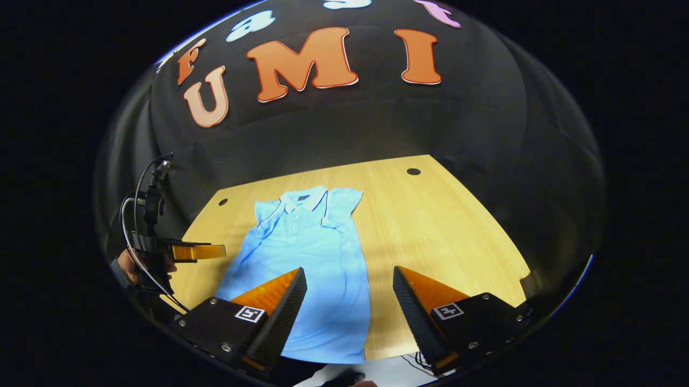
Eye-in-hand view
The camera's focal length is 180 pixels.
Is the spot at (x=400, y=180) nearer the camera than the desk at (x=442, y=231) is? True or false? False.
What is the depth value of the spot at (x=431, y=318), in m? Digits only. 0.061
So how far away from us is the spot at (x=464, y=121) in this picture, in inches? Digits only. 19.8
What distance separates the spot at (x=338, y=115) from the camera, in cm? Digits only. 53.4
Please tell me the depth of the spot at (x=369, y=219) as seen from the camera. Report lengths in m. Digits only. 0.427
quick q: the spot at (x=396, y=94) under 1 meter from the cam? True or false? True.
